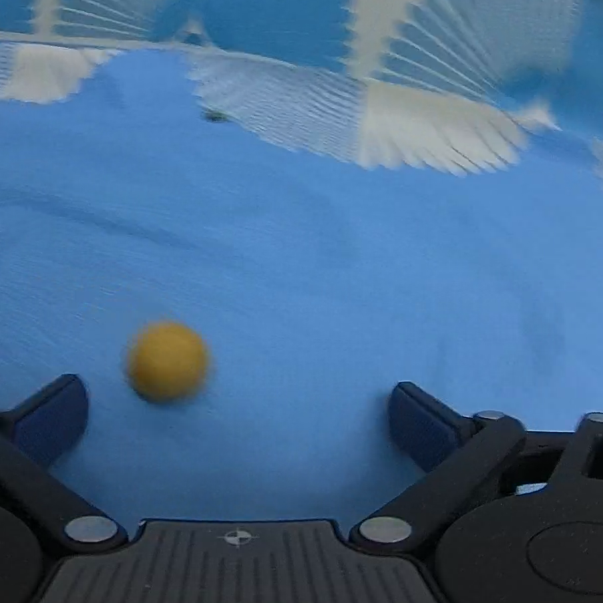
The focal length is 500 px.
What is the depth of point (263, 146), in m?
0.28
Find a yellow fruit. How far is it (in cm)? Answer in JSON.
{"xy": [168, 360], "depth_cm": 14.7}
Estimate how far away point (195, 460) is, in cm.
13.5
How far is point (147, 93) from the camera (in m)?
0.33
